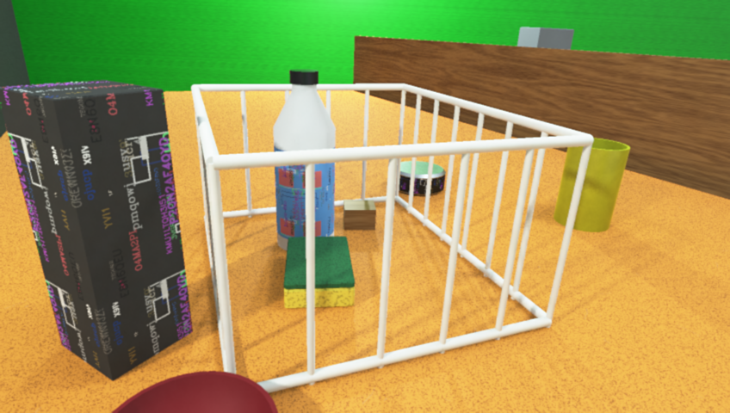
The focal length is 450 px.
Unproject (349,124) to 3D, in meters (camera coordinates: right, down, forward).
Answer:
(-0.043, -0.219, 1.198)

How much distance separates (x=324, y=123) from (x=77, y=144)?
247 millimetres

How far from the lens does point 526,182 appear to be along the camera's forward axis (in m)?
0.323

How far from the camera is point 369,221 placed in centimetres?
56.4

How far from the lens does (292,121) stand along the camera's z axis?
45.6 centimetres

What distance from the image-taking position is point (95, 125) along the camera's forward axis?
264 mm

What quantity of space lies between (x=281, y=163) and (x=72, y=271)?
0.543 ft

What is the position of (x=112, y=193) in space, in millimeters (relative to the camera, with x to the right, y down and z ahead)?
(-159, -8, 282)

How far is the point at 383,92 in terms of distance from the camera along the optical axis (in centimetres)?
175.5

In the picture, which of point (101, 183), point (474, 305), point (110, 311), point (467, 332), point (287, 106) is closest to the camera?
point (101, 183)

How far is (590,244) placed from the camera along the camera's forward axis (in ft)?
1.818

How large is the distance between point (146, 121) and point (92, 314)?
0.436 ft

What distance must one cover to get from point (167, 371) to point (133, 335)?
36 millimetres

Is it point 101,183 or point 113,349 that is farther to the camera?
point 113,349

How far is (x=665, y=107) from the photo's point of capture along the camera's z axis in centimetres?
85.6

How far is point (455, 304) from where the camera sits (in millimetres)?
421

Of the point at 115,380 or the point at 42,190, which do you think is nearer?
the point at 42,190
